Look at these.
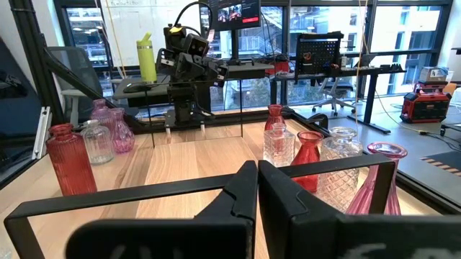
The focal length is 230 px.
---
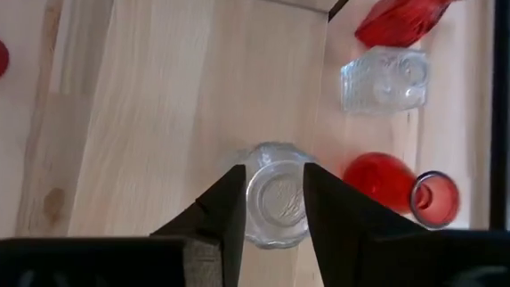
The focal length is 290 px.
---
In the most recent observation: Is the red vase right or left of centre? right
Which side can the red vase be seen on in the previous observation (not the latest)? left
